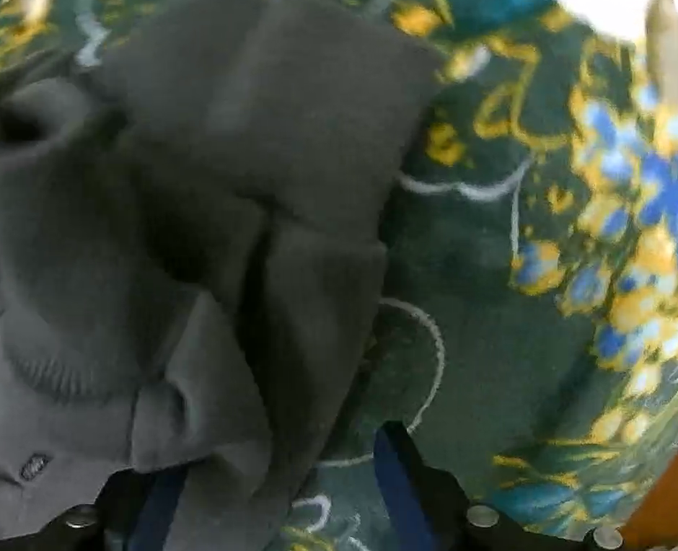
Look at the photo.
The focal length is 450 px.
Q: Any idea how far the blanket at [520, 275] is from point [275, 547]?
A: 6.0in
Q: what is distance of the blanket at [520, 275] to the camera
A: 5.5in
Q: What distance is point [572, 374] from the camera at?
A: 5.6in
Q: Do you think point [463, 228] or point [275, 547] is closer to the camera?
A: point [463, 228]
